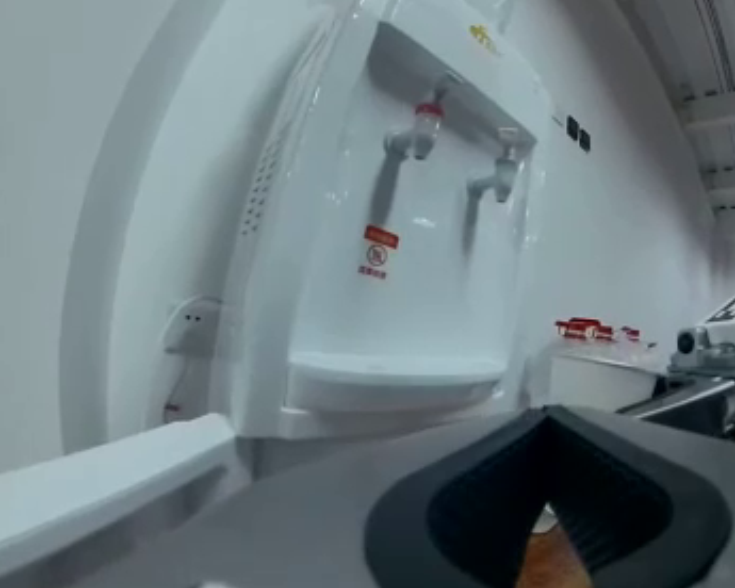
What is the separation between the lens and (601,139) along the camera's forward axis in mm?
1235

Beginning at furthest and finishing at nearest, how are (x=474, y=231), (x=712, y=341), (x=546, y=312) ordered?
1. (x=546, y=312)
2. (x=474, y=231)
3. (x=712, y=341)

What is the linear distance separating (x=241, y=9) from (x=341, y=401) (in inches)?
30.62

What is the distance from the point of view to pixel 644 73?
152.8 cm

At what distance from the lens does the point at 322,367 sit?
23.9 cm

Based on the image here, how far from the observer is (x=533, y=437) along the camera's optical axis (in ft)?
0.276

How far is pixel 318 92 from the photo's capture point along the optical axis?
0.228 m

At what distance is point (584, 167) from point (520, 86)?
120.2 cm

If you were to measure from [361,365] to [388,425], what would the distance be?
0.062m

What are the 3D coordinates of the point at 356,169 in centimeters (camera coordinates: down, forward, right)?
(-10.9, 27.6, -1.3)

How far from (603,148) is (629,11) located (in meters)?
1.465

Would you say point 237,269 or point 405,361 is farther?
point 237,269

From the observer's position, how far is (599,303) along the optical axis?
1.278m

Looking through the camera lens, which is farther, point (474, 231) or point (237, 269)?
point (237, 269)

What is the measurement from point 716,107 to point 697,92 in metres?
0.268

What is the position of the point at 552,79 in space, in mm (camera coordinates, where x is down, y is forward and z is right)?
(-919, 1018, 739)

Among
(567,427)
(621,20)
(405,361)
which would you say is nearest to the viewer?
(567,427)

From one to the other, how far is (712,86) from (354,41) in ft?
13.142

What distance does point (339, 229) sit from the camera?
0.276 metres

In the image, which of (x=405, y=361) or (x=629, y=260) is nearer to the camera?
(x=405, y=361)

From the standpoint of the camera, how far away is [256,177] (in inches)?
16.96

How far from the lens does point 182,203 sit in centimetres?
56.6

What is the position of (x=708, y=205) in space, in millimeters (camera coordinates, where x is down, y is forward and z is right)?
(-1237, 2912, 4994)
